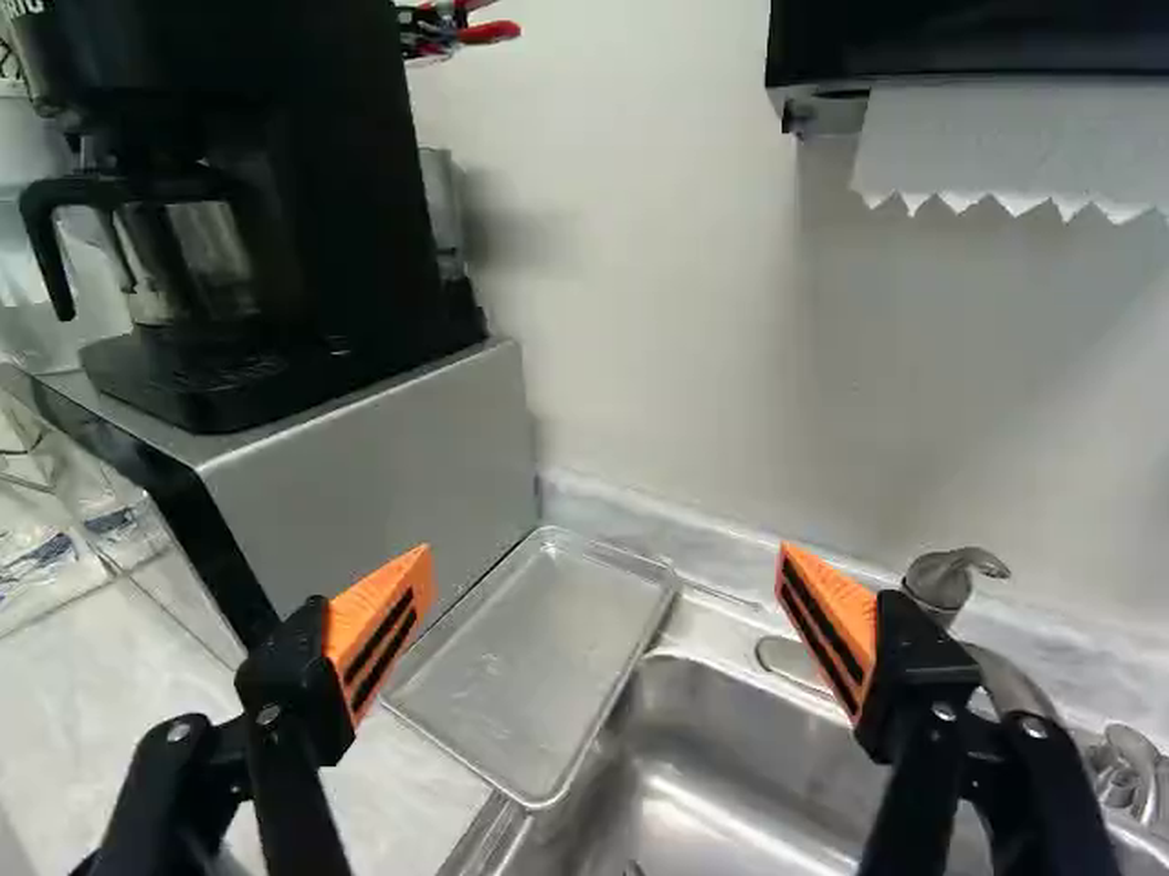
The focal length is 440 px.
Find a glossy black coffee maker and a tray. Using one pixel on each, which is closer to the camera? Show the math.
Glossy black coffee maker: pixel (242, 132), depth ≈ 30.1 cm
Tray: pixel (514, 683), depth ≈ 48.4 cm
Comparison: 30.1 < 48.4
Closer: glossy black coffee maker
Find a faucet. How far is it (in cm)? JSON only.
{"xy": [936, 583], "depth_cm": 37.4}
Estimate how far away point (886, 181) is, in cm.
22.3
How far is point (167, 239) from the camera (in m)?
0.362
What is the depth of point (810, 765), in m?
0.477
